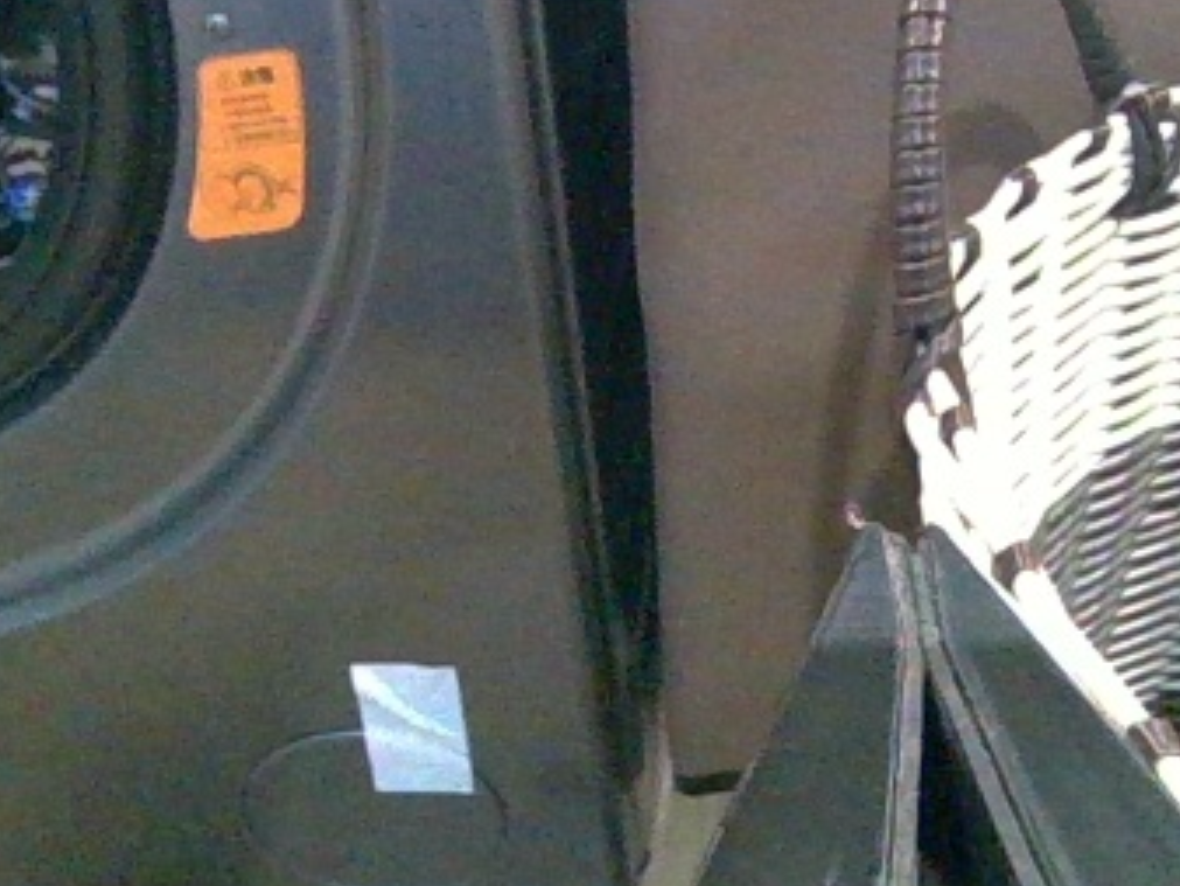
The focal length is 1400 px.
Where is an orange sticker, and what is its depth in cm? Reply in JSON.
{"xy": [250, 148], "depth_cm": 43.0}
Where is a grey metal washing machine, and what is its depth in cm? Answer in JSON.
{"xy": [141, 516], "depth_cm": 50.7}
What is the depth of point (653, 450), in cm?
52.4
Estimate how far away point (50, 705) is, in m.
0.558
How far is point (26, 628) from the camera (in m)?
0.534
